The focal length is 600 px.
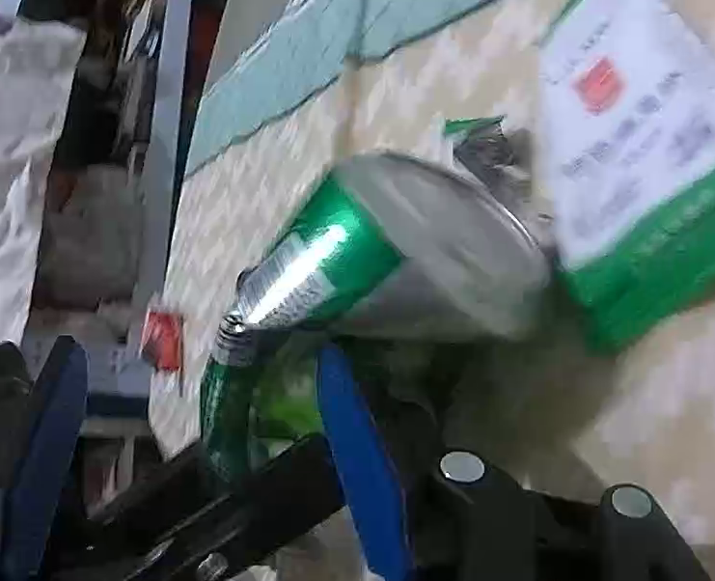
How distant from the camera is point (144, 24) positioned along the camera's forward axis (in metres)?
1.153

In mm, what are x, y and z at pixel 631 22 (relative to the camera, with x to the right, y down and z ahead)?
(75, -63, 131)

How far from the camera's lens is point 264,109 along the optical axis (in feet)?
1.365

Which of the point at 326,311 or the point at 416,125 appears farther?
the point at 416,125

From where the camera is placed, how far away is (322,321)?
12.4 centimetres

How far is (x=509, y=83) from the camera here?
19.0 centimetres

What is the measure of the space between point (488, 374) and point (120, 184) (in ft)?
3.140

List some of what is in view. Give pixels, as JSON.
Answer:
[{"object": "packet", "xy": [672, 171]}]

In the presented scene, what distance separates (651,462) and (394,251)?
0.272 ft

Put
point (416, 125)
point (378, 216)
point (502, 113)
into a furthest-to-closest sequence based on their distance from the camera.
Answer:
point (416, 125), point (502, 113), point (378, 216)

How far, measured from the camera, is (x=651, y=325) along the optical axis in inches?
5.27

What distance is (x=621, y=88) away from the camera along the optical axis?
0.442 ft

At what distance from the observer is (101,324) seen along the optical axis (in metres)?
0.943

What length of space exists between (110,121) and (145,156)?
0.173 meters

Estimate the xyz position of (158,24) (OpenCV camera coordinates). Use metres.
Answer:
(-0.410, -0.573, 1.134)

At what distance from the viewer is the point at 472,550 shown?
0.072 metres

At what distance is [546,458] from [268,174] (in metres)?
0.288

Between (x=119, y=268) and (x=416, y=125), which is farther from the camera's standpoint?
(x=119, y=268)
